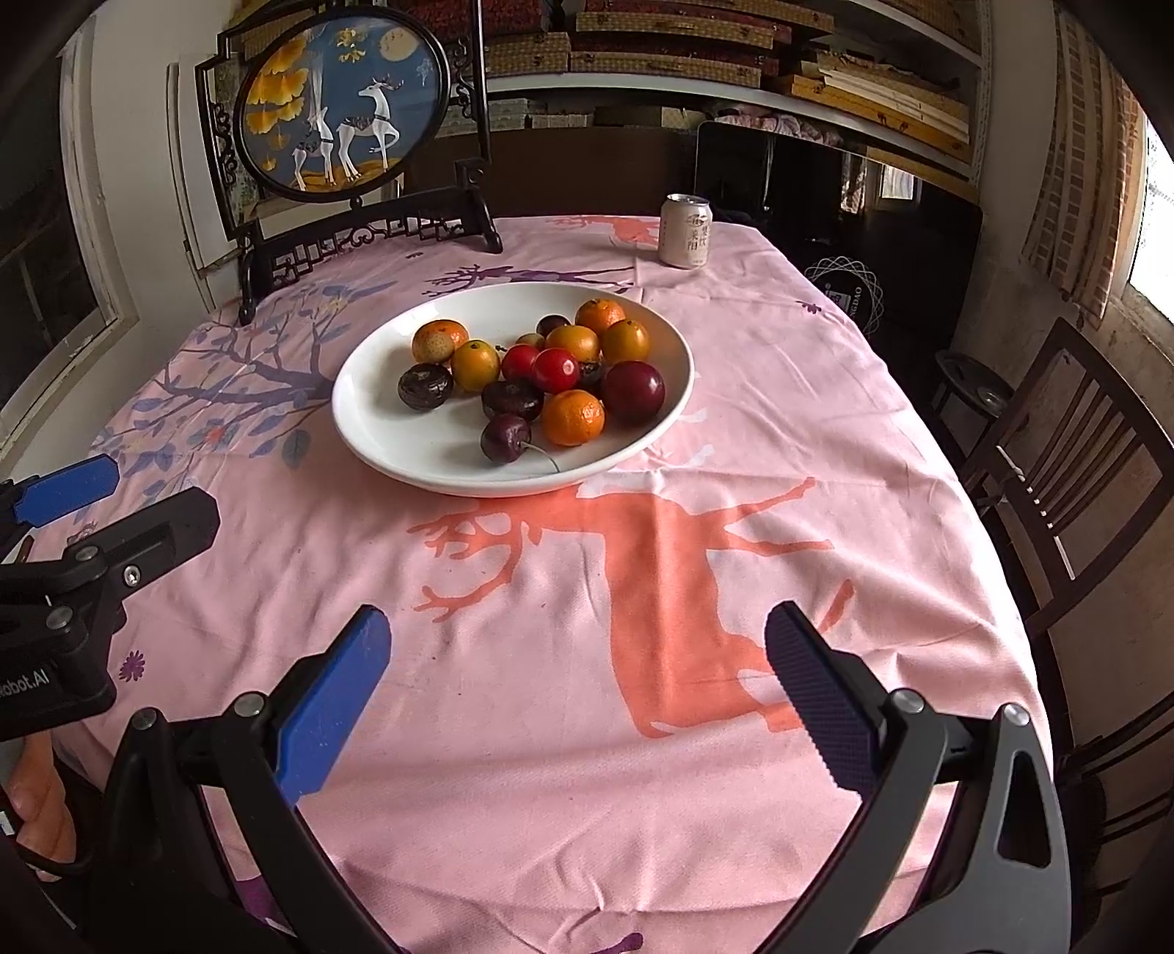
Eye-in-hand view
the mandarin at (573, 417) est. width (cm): 3.8
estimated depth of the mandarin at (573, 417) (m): 0.258
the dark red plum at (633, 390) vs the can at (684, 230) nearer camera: dark red plum
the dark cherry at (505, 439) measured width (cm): 3.1
